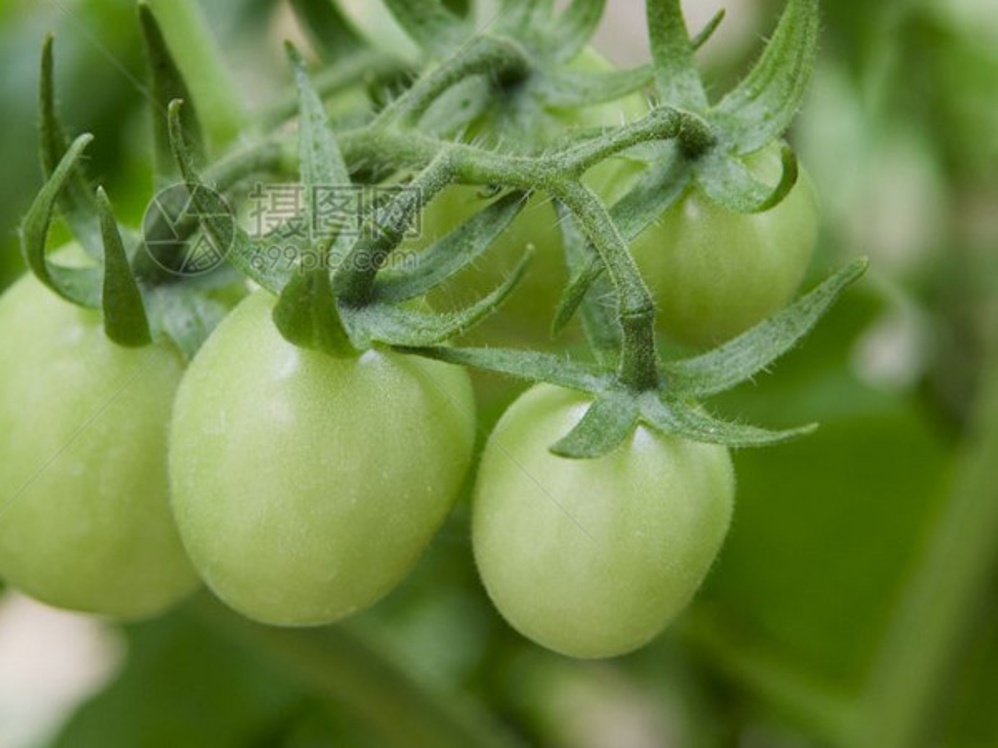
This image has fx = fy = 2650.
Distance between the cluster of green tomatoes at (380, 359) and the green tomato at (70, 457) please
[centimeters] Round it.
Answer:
4 cm.
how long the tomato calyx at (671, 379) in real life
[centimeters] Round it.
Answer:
4 cm.
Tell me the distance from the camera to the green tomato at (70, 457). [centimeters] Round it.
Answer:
28 cm.
